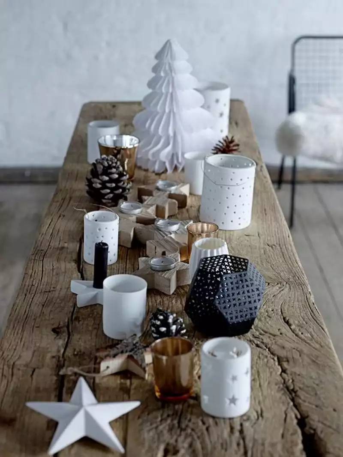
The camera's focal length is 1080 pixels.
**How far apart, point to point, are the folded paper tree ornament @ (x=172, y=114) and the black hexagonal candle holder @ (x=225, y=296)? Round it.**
2 ft

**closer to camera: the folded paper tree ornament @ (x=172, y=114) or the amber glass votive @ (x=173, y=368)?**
the amber glass votive

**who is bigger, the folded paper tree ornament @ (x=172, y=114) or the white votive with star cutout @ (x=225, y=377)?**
the folded paper tree ornament

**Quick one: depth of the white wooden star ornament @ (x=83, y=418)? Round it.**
4 ft

